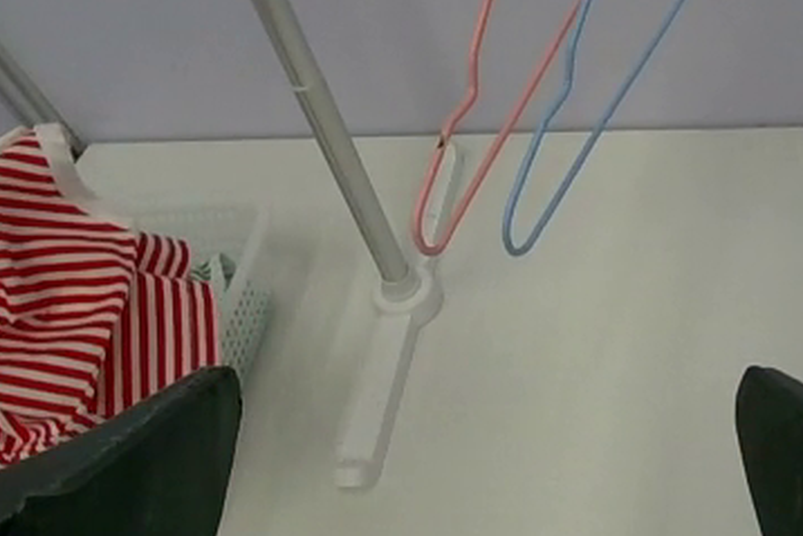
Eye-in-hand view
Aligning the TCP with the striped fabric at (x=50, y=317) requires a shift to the left.
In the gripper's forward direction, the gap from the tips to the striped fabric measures 19.5 cm.
